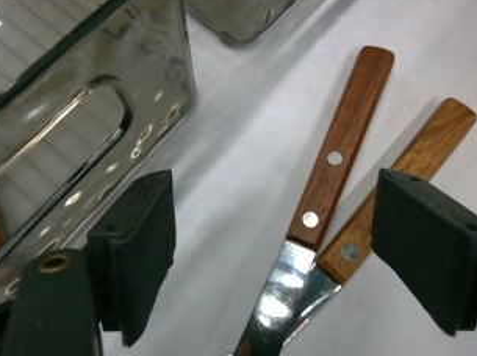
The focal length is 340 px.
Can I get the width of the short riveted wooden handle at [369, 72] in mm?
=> 13 mm
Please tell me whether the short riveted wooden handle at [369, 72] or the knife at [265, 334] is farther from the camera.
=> the short riveted wooden handle
